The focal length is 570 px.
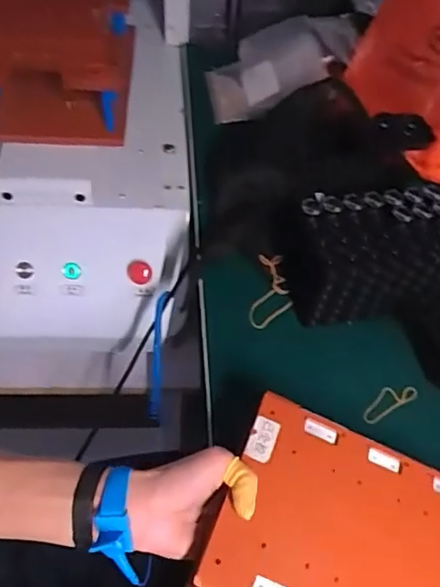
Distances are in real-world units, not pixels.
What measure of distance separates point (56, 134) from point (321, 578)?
0.60 meters

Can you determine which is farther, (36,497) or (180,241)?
(180,241)

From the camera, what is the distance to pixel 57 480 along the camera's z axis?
0.44 metres

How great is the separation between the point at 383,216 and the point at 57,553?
46.2cm

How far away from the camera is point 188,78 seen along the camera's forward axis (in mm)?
879

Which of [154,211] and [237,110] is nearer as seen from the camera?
[154,211]

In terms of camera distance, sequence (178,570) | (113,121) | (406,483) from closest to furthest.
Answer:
(406,483)
(178,570)
(113,121)

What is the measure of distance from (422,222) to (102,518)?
421mm

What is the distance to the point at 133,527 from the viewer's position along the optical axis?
1.341 feet

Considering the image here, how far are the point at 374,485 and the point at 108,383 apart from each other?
432 mm

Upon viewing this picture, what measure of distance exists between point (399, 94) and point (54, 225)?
18.55 inches

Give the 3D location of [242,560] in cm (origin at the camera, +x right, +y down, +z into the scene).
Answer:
(1.6, 19.8, 41.1)

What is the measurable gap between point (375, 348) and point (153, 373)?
0.32 metres

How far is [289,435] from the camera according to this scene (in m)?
0.47

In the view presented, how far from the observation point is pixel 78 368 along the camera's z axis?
2.541 feet

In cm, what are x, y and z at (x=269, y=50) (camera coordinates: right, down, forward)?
(7.4, -36.3, 86.6)

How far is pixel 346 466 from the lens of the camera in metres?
0.47

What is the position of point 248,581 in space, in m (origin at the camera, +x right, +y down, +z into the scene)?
(0.021, 0.211, 0.405)

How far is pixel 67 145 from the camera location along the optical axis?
2.409 feet

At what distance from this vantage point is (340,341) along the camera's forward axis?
611 millimetres

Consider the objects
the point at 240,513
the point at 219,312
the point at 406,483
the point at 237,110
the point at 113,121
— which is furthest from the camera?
the point at 237,110

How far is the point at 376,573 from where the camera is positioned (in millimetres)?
426

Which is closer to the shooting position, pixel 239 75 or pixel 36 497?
pixel 36 497
